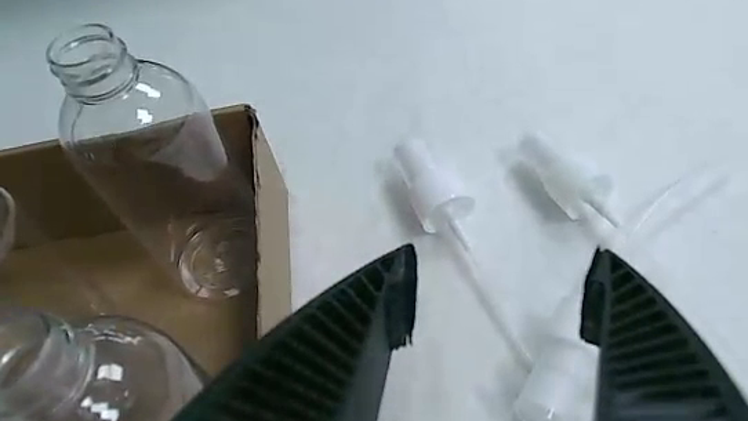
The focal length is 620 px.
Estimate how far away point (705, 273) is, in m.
0.24
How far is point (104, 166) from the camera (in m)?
0.19
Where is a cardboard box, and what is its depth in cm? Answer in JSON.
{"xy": [80, 245], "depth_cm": 27.1}
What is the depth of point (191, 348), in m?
0.24
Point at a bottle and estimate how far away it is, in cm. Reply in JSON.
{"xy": [140, 134], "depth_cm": 18.5}
